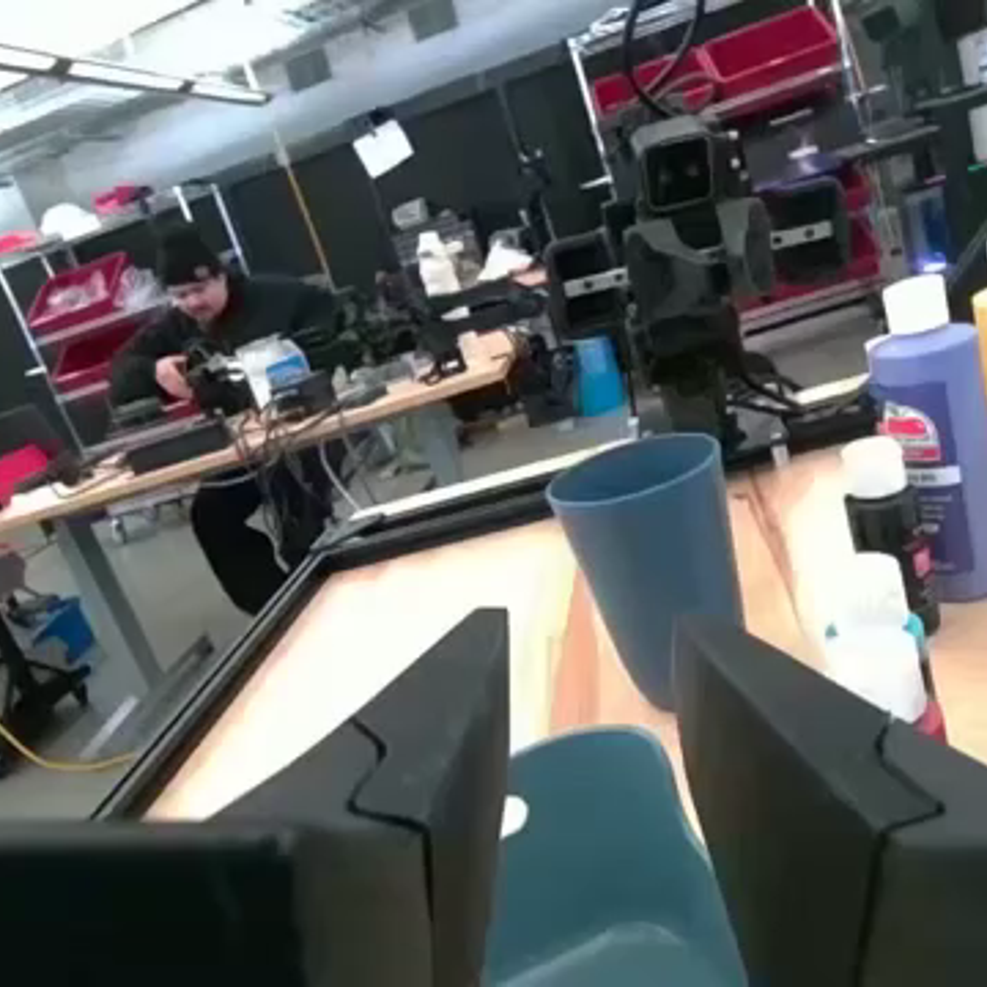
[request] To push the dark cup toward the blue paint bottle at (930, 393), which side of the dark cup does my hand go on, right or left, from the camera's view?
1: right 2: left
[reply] 2
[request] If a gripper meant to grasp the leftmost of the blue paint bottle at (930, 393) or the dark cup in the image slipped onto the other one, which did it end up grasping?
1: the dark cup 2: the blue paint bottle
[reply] 2
